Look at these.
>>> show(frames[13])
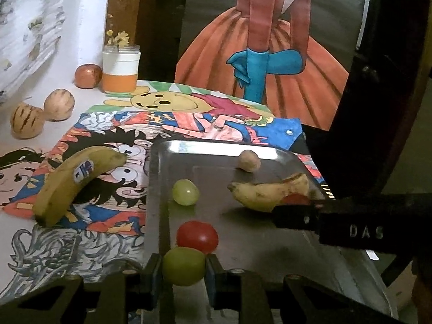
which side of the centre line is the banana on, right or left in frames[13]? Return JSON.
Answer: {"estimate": "left"}
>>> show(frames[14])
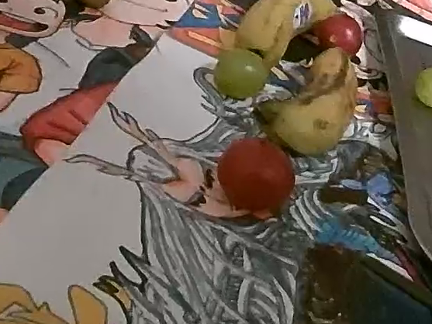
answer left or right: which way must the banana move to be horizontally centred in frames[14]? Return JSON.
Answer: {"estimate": "left"}
